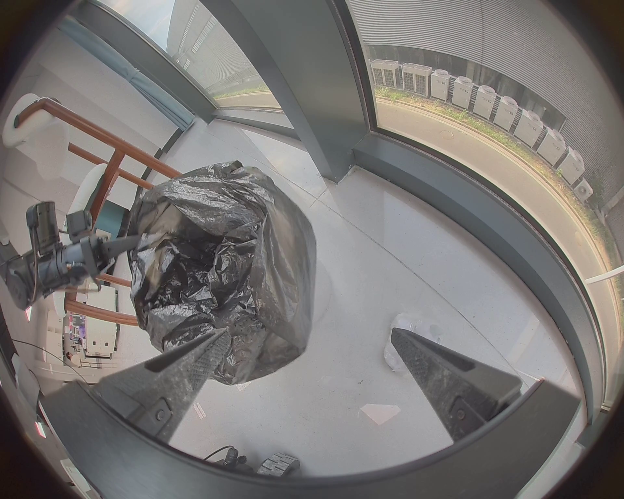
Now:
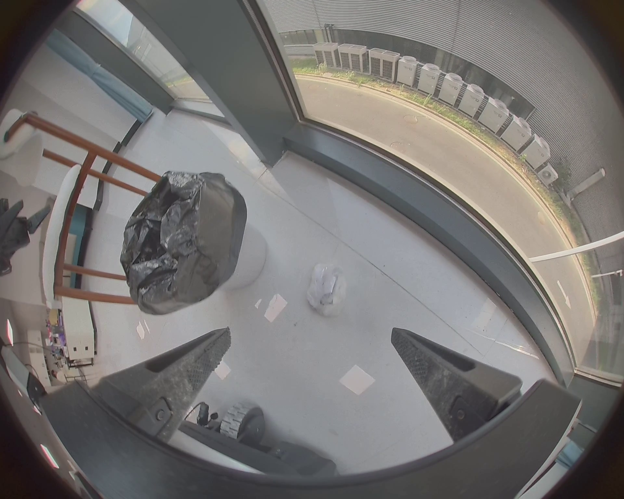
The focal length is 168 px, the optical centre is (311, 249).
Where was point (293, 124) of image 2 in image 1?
[364, 135]
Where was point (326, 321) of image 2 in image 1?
[399, 379]
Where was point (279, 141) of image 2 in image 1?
[348, 153]
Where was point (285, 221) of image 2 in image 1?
[355, 252]
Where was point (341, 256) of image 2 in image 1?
[425, 303]
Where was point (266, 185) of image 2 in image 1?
[329, 206]
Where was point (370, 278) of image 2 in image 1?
[456, 330]
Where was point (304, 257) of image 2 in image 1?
[380, 301]
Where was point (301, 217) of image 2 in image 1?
[376, 249]
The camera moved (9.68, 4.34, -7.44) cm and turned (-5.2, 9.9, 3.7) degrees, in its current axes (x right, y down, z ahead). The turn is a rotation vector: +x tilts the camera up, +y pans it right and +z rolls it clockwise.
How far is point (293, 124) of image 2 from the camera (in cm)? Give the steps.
In image 1: (364, 135)
Lens distortion: too large to triangulate
Depth: about 40.5 cm
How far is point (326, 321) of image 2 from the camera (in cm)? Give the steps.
In image 1: (399, 379)
Lens distortion: too large to triangulate
Depth: about 35.9 cm
